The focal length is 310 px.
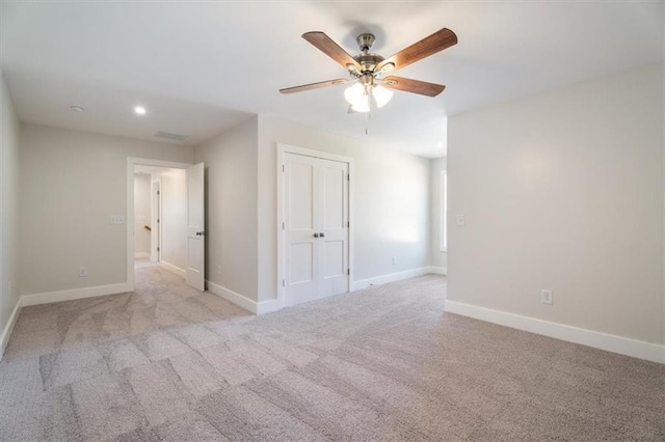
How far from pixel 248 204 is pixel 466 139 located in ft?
8.84

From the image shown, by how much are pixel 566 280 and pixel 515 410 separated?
1605 millimetres

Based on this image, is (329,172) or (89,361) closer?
(89,361)

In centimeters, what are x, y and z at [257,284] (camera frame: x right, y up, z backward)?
(-89, -76, -370)

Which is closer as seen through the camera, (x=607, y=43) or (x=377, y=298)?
(x=607, y=43)

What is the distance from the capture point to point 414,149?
552 cm

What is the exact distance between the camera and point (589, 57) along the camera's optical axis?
7.75ft

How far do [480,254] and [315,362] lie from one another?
86.7 inches

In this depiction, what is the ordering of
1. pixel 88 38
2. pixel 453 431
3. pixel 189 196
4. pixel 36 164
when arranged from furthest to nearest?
pixel 189 196, pixel 36 164, pixel 88 38, pixel 453 431

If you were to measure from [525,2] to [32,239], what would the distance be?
5.70 m

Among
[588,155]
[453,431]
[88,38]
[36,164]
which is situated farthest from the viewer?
[36,164]

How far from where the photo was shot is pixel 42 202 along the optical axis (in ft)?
13.6

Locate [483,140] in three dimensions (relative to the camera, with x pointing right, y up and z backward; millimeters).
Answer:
(1678, 894, -3467)

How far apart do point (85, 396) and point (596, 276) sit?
4013 mm

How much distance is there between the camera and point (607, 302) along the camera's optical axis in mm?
2684

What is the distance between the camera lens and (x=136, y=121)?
12.9 feet

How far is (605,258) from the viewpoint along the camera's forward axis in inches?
106

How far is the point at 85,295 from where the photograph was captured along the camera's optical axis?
4410mm

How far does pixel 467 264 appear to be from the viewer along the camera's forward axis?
361cm

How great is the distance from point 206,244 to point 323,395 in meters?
3.54

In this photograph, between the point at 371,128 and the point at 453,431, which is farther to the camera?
the point at 371,128

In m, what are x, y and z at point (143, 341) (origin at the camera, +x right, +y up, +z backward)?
(-1.74, -1.12, -2.88)

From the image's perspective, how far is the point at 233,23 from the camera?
6.42 ft
